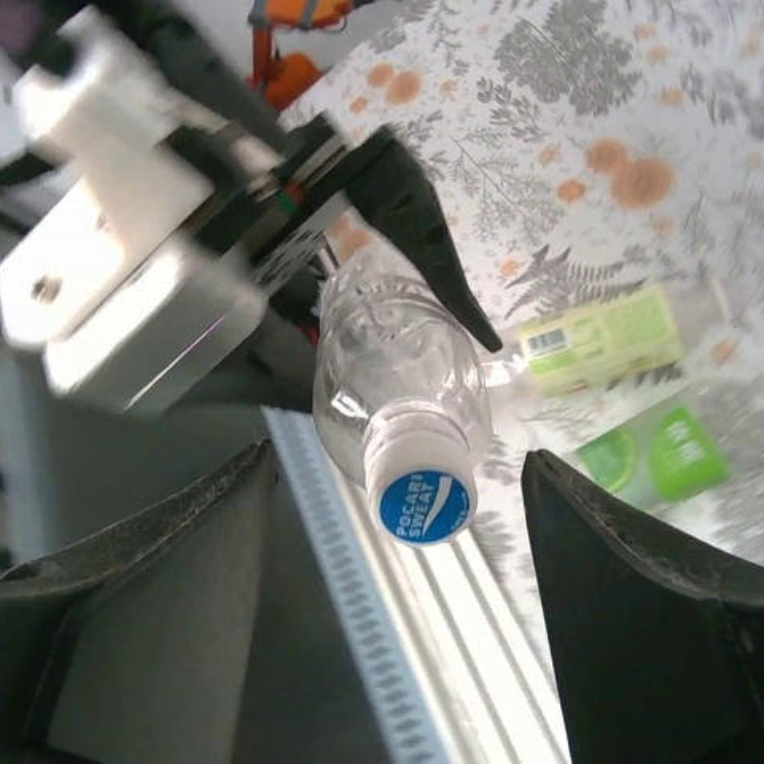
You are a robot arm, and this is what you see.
Moving sideways at a steady speed, the pale yellow-green labelled bottle at (602, 338) would exit the picture quickest by heading which way, left or right? Answer: right
To set a cup down as far from the pale yellow-green labelled bottle at (602, 338) as possible, which side of the image should it go on, left or right? Answer: left
